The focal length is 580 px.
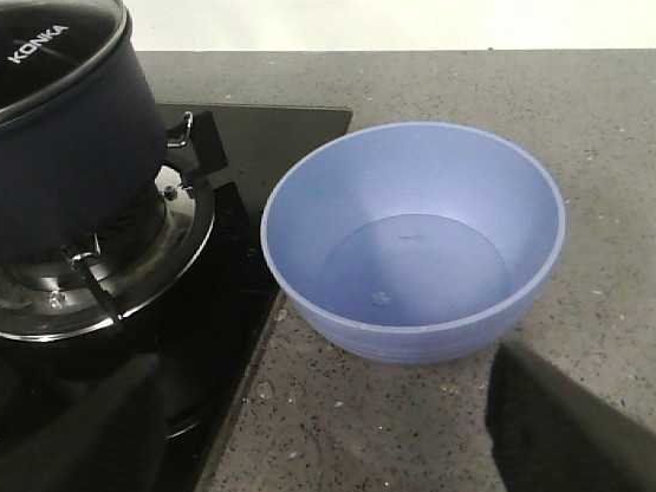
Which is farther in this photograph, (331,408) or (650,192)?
(650,192)

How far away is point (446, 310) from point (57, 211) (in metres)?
0.21

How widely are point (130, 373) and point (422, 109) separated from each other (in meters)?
0.41

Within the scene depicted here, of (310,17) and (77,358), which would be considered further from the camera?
(310,17)

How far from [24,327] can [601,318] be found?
0.33 metres

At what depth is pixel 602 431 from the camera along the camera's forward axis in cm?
8.1

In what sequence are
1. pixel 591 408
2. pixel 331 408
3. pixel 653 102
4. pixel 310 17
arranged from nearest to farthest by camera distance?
pixel 591 408 → pixel 331 408 → pixel 653 102 → pixel 310 17

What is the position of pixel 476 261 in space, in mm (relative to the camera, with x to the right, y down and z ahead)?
(85, 9, 329)

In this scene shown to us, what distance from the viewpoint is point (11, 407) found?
32.6cm

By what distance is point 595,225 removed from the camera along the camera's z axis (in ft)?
1.17

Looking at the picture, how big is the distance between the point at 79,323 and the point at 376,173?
7.78 inches

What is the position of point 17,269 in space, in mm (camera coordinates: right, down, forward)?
(-193, 14, 363)

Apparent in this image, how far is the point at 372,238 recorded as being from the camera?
351mm

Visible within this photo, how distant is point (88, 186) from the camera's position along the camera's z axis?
304 mm

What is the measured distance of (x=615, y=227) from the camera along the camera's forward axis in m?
0.35

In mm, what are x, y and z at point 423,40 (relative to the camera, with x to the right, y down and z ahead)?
(89, -192, 538)

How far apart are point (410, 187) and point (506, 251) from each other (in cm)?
6.7

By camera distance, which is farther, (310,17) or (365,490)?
(310,17)

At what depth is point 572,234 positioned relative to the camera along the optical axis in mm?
355

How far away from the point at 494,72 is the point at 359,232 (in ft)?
0.75

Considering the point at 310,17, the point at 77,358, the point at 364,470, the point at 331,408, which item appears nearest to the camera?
the point at 364,470

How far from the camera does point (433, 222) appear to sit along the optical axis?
34.7cm

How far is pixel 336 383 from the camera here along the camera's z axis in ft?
1.02
